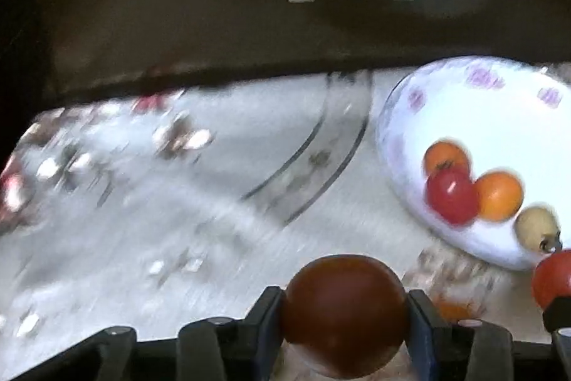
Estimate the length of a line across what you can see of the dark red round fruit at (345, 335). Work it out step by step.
Actual span ≈ 3.7 cm
Edges: (345, 254), (345, 380)
Span in pixels = 380 - 254 = 126 px
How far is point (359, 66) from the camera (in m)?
0.36
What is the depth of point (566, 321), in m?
0.16
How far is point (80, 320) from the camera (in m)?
0.21
